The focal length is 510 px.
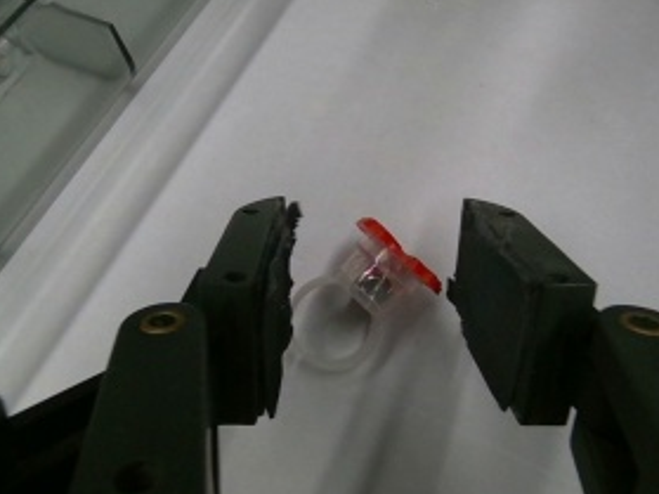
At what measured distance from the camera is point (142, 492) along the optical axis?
0.047 metres

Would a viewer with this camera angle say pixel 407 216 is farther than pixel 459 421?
Yes

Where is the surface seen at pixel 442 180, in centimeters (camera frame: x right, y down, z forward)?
(2.9, -1.7, 13.2)

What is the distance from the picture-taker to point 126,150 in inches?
5.61

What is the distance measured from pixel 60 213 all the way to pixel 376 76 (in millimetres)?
94

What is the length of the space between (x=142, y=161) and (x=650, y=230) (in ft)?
0.432

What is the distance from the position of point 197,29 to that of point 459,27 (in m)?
0.081

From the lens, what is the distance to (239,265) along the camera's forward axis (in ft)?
0.254

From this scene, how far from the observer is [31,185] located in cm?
13.8

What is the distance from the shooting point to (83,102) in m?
0.149

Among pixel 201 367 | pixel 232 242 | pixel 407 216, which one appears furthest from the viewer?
pixel 407 216

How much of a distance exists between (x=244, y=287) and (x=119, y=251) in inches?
2.76

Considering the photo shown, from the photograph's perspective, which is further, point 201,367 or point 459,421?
point 459,421

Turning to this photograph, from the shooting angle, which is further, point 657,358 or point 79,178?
point 79,178

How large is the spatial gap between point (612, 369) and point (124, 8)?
0.169 m

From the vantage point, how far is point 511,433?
10.7cm

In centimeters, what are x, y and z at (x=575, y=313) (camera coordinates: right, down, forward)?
(3.5, 0.9, 7.2)

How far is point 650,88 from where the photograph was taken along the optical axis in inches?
5.50

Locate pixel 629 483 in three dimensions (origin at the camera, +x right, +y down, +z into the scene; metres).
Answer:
(0.037, 0.029, 0.062)

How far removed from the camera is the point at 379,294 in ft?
0.378

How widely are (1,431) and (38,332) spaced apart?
0.073m

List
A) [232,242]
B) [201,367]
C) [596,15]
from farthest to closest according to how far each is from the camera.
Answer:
[596,15], [232,242], [201,367]

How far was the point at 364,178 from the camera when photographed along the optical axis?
13.4 centimetres
